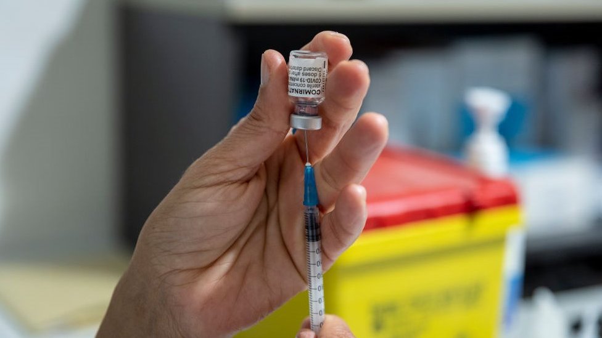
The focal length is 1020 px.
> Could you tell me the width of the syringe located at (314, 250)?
approximately 0.8 cm
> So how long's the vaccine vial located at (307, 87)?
approximately 3.7 cm
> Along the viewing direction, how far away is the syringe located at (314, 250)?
approximately 52.0 cm
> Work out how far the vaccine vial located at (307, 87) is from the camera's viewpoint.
approximately 47.3 cm
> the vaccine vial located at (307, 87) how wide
approximately 1.7 cm
